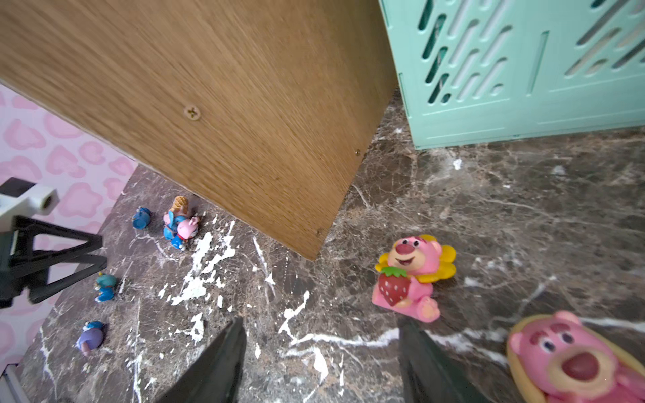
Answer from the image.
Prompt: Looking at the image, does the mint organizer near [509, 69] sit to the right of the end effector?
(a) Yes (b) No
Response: (a)

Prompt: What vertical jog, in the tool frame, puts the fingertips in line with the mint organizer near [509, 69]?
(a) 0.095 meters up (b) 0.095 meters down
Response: (a)

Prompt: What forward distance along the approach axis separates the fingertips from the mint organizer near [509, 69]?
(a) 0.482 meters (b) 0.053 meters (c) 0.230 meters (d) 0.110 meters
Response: (d)

